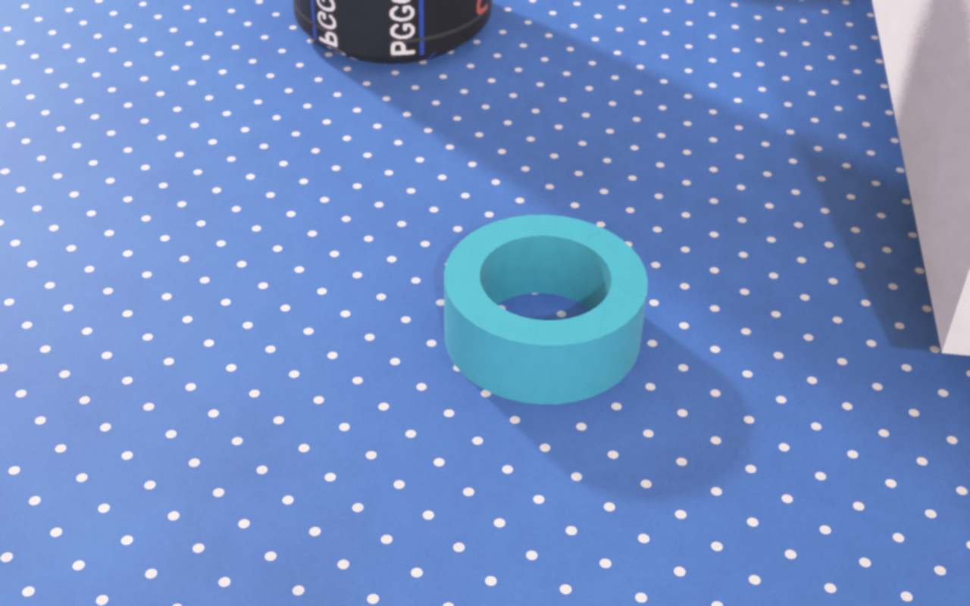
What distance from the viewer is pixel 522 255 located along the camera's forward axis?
337 mm

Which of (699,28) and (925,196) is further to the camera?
(699,28)

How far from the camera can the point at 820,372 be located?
326 mm

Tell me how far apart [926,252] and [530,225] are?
98 mm

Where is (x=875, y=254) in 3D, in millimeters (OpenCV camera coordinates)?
(106, -13, 361)

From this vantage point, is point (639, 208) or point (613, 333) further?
point (639, 208)

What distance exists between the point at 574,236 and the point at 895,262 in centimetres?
9.2

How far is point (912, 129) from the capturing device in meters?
0.355

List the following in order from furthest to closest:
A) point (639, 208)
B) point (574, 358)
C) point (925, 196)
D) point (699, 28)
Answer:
point (699, 28) → point (639, 208) → point (925, 196) → point (574, 358)

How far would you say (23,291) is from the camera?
1.128 feet

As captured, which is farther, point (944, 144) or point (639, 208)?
point (639, 208)

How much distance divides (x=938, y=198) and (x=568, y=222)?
0.294 feet

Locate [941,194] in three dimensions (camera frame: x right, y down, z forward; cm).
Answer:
(10.9, -2.6, 31.7)

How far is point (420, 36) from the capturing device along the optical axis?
1.379ft

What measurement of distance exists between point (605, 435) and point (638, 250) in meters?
0.070

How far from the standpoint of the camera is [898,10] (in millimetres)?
387

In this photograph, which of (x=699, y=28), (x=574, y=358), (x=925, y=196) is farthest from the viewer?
(x=699, y=28)

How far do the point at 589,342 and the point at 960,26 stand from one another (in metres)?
0.116

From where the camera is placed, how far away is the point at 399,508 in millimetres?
291

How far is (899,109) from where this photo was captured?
37.3 cm

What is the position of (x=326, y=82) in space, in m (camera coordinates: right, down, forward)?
(-0.050, -0.070, 0.422)

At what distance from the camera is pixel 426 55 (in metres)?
0.427

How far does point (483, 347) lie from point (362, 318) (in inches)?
1.64
